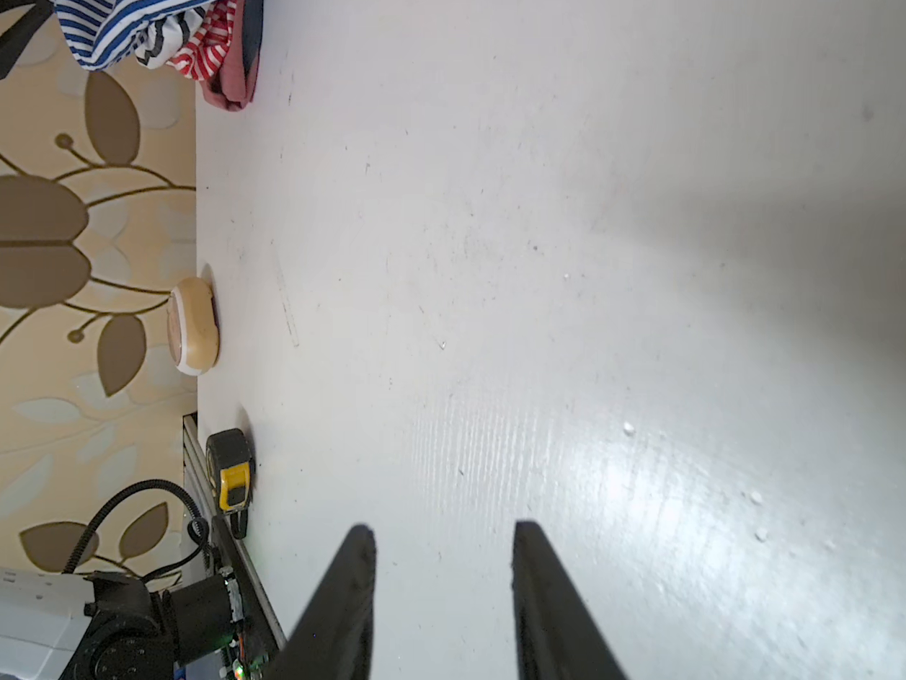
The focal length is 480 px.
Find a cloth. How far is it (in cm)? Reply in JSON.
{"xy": [202, 56], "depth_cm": 37.2}
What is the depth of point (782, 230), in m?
0.114
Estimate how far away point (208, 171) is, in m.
0.555
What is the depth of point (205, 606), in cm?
48.7
